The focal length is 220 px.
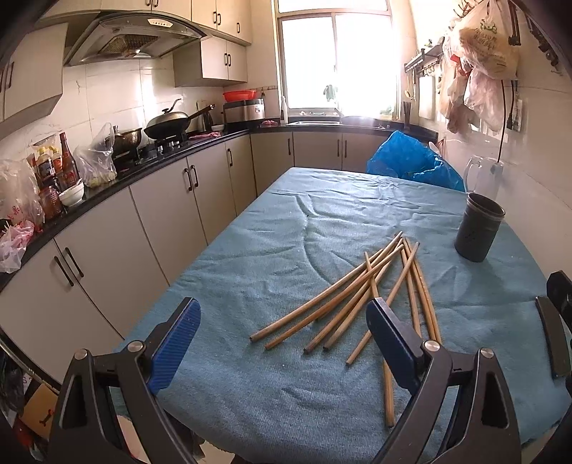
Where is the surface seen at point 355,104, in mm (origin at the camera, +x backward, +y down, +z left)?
(-1743, -1295, -686)

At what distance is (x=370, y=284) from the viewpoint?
252mm

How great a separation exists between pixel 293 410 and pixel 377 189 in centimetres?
54.0

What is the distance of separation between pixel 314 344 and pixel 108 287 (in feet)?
2.862

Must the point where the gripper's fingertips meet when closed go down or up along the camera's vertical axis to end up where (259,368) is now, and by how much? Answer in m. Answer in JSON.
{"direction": "down", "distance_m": 0.088}

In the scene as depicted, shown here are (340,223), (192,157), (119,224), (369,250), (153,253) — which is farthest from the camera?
(192,157)

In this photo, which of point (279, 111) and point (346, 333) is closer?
point (346, 333)

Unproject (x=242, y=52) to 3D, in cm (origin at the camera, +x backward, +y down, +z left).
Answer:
(-155.9, -185.4, 40.9)

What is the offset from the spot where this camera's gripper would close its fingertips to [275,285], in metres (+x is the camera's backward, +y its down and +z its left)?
(-0.147, 0.024, 0.011)

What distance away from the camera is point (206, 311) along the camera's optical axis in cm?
24.2

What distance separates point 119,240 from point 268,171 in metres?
1.304

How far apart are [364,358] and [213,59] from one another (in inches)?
78.81

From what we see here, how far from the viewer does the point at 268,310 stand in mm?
243

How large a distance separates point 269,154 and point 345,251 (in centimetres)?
151.3

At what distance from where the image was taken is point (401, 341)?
0.070 metres

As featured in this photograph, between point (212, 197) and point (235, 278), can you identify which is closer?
point (235, 278)

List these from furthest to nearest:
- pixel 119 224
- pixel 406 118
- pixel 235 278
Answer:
pixel 406 118, pixel 119 224, pixel 235 278

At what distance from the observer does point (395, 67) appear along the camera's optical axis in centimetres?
134.7

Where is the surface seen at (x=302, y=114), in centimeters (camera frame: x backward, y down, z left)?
(-190.7, -122.2, -18.2)

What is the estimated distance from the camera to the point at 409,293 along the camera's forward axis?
9.65 inches

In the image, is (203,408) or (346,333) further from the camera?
(346,333)

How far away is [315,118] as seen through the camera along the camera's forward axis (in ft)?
6.006

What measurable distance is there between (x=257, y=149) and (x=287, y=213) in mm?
1411

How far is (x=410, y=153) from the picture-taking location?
77.6 centimetres

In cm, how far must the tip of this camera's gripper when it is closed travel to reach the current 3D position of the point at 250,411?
11.7

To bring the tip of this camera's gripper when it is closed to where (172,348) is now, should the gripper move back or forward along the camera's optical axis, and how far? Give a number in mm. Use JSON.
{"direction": "back", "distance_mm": 55}

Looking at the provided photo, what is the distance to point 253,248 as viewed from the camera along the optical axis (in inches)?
13.64
